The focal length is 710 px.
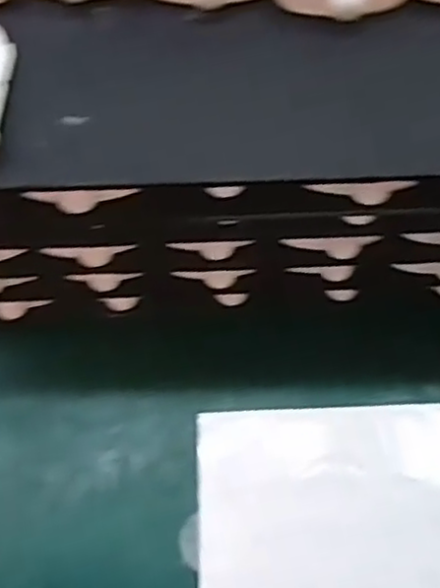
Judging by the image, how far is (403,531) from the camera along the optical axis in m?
0.333

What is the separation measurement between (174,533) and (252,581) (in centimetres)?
4.3

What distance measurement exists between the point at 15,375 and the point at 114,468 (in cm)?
7.8

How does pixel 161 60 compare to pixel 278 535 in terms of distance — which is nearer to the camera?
pixel 161 60

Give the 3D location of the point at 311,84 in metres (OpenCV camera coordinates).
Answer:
(0.040, -0.090, 0.302)

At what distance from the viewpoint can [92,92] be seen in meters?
0.302

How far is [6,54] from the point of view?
0.306 meters

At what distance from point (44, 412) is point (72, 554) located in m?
0.075

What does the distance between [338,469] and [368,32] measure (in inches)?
8.03

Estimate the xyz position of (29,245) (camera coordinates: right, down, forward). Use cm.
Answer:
(-9.2, -2.3, 34.3)

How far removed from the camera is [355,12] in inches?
11.82

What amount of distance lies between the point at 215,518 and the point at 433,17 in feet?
0.830

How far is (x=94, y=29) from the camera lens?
1.030 ft

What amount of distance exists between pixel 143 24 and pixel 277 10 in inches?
2.35

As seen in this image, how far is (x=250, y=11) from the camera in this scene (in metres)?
0.313

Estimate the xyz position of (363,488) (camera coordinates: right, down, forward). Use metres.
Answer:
(0.070, 0.094, 0.342)

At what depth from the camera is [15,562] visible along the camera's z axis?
1.112 ft

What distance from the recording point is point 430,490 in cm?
33.7

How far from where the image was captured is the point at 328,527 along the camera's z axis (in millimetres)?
339
